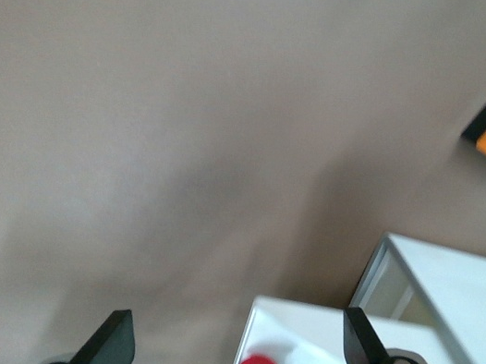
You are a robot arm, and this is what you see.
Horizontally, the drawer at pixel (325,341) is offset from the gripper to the right.
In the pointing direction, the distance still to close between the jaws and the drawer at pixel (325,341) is ten centimetres.
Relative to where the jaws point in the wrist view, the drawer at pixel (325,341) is seven centimetres down.
